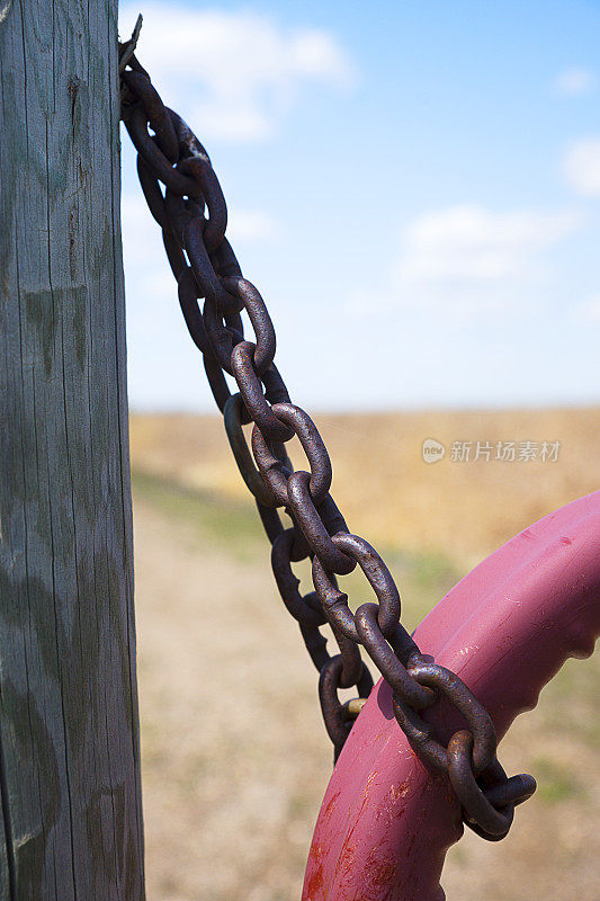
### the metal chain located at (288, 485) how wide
Approximately 3 cm.

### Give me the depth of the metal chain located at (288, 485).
I'd estimate 44 cm.

